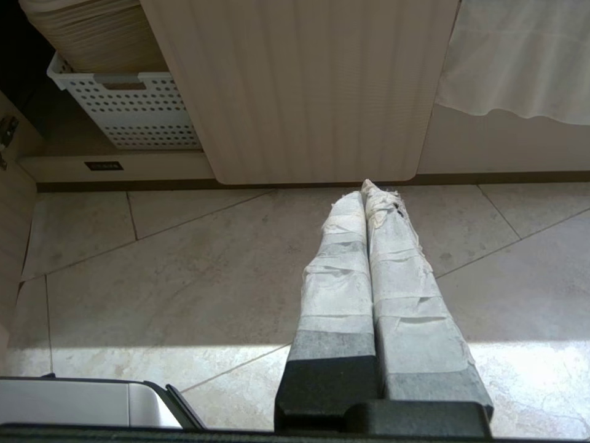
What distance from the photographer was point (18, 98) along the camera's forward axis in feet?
3.24

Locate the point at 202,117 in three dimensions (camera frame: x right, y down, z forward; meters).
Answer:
(-0.159, -0.181, 0.712)

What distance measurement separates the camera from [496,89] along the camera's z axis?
620 millimetres

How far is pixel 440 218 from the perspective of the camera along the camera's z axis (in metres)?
0.83

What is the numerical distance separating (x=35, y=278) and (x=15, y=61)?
532mm

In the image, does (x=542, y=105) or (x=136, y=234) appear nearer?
(x=542, y=105)

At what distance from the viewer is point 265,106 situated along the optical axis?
678 millimetres

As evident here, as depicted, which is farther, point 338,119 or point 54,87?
point 54,87

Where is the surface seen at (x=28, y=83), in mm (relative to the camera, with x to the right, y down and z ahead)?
(-647, -336, 1030)

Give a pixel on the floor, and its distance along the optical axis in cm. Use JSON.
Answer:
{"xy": [552, 277], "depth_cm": 73.0}

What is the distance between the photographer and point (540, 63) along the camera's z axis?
0.58 m

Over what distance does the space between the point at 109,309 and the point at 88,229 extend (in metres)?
0.21

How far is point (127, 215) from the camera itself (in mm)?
920

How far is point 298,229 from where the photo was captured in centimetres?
85.4

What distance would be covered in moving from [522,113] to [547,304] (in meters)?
0.36

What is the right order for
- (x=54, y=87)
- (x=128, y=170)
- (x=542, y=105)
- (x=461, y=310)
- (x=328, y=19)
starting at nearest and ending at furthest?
(x=328, y=19), (x=542, y=105), (x=461, y=310), (x=128, y=170), (x=54, y=87)

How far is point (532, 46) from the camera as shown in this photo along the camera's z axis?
557mm

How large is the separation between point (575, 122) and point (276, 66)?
53.6 centimetres
